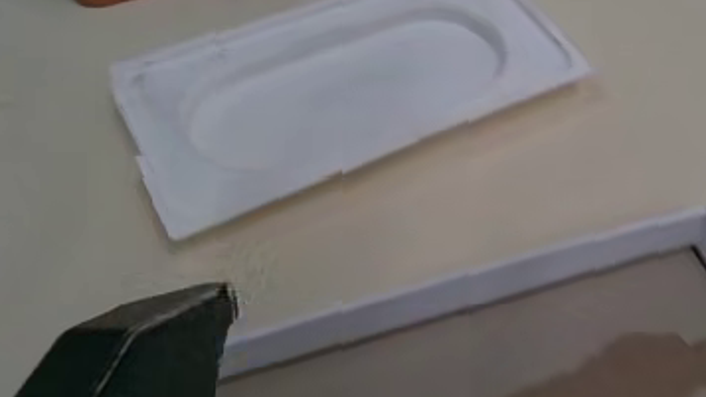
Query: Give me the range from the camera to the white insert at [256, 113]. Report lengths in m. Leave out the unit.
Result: 0.307
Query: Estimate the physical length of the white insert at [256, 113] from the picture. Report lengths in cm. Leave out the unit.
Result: 17.8
